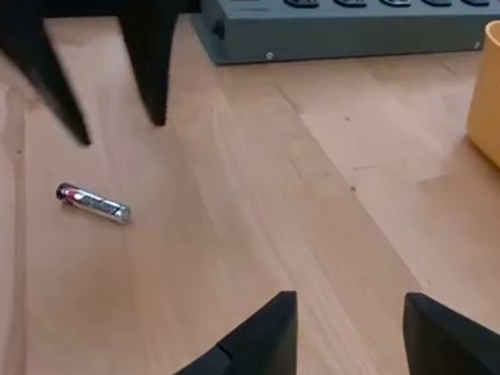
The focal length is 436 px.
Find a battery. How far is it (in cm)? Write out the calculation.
Position in the image: (94, 202)
Edge pixels: (56, 189), (130, 216)
Span in pixels = √((130 − 56)² + (216 − 189)²) = 79 px
True span ≈ 4.4 cm
Distance from the camera = focal length × true span ÷ span in pixels = 436 × 4.4 ÷ 79 = 24.3 cm
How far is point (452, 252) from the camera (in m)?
0.251
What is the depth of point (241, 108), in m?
0.330
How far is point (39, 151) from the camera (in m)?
0.267
